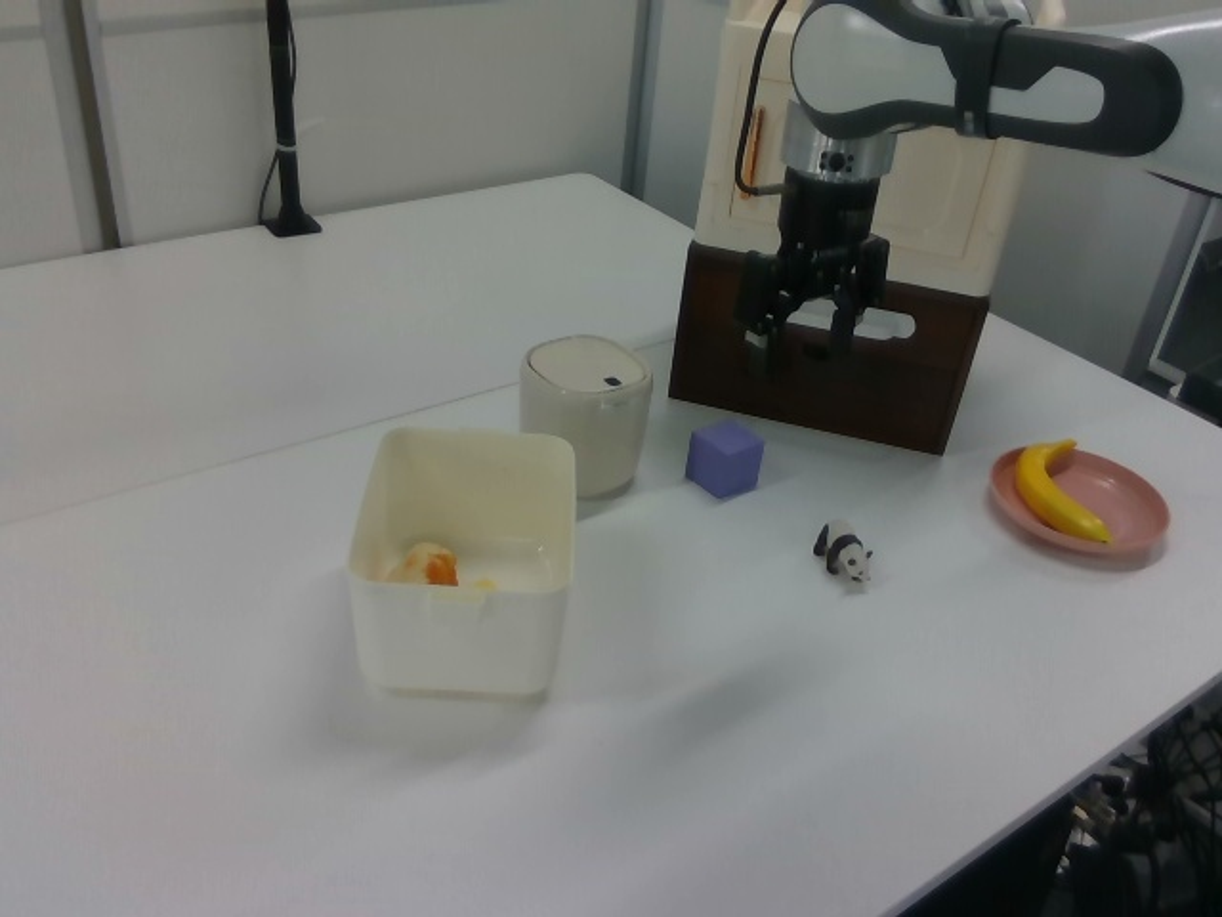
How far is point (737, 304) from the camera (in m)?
0.935
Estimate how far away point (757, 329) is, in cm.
93.2
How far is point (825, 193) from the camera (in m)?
0.890
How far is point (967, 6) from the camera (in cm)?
74.7
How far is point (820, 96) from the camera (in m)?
0.745
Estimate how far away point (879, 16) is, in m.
0.709
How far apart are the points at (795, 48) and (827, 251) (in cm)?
21.6
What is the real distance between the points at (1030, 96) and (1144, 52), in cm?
6.2
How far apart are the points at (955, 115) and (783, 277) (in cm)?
27.0
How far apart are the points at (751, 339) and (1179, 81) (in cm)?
40.3
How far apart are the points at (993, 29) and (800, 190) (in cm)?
25.7
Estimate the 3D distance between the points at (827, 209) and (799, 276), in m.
0.061
